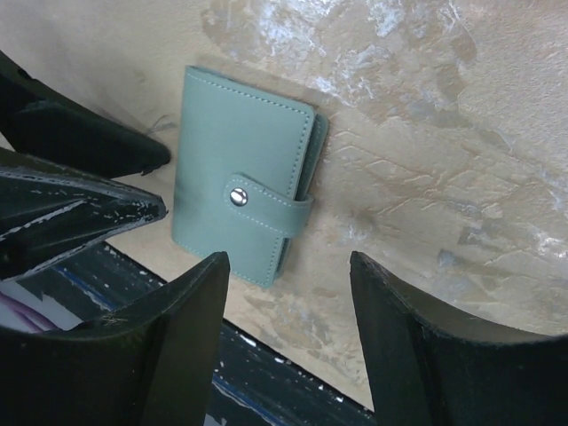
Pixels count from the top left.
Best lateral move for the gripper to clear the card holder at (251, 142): right.
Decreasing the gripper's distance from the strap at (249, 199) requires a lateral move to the left.
